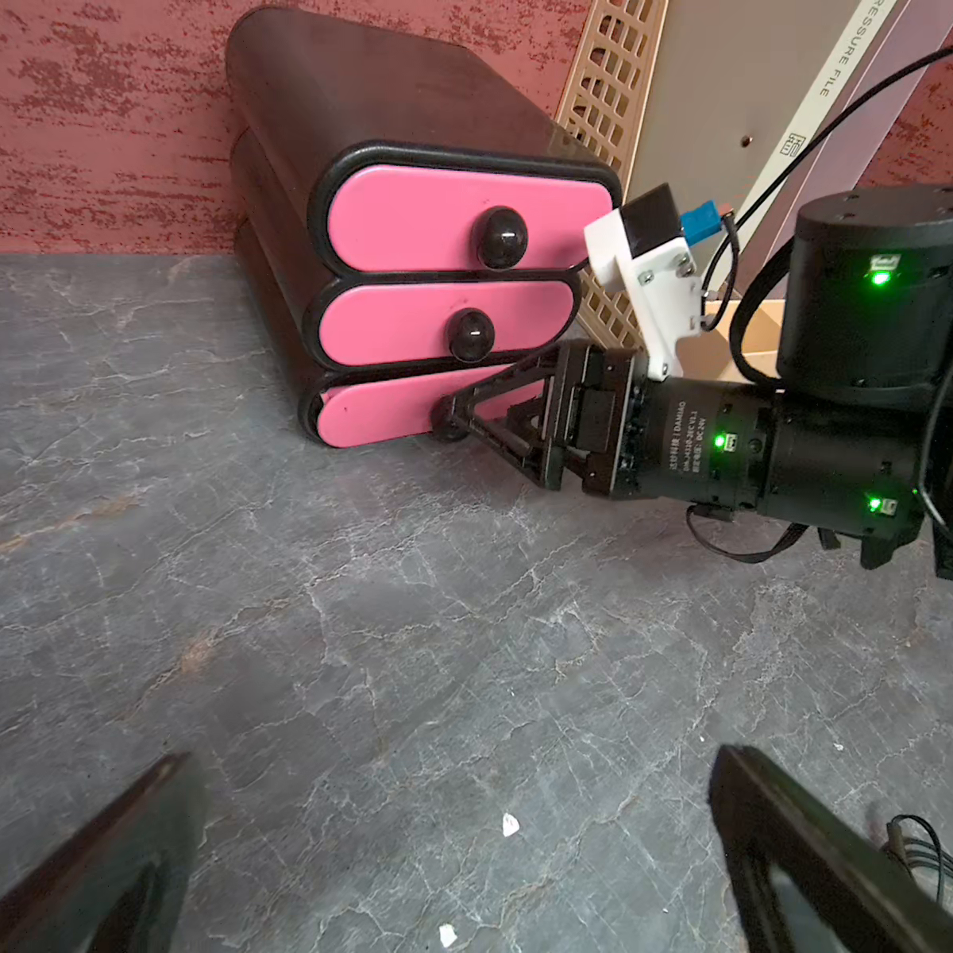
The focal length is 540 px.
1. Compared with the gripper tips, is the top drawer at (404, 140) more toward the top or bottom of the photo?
top
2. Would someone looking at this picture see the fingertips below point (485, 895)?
no
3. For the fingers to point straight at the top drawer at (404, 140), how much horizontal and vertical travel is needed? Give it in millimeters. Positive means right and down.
[-25, -104]
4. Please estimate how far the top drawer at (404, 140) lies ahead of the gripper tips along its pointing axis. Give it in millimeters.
223
